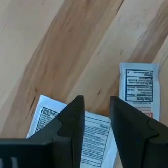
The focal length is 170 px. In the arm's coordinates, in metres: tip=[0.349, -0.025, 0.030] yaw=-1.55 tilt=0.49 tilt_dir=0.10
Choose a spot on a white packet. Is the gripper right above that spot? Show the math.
White packet: at (95, 137)
Going straight down, the gripper lands at: (97, 104)
Offset right in the image ≈ -0.003 m
Offset up in the image ≈ -0.026 m
Image right, in the arm's axes = (cos(yaw), sin(yaw)) = (cos(-1.55), sin(-1.55)) = (0.021, -1.000)
Image up, in the arm's axes = (-sin(yaw), cos(yaw)) = (1.000, 0.021)
Move = offset right * image right + offset up * image up = -0.003 * (0.021, -1.000) + (-0.026) * (1.000, 0.021) = (-0.026, 0.002) m
New position = tip + move = (0.349, -0.025) + (-0.026, 0.002) = (0.323, -0.023) m
Length of the move = sqrt((-0.026)^2 + 0.002^2) = 0.026 m
Lined up (within 0.02 m)? 0.026 >= 0.02, so no
